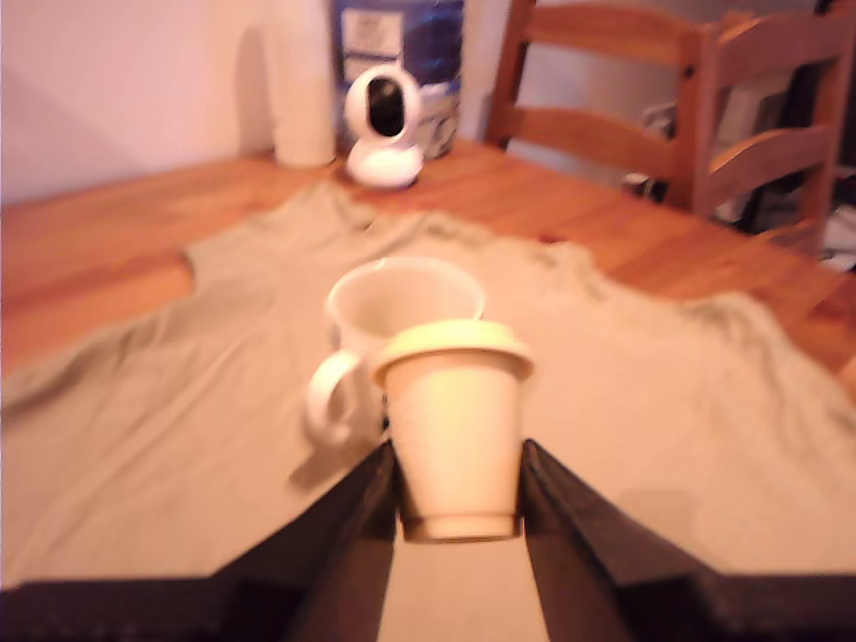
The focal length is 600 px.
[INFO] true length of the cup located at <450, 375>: 4.2 cm
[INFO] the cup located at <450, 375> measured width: 2.7 cm
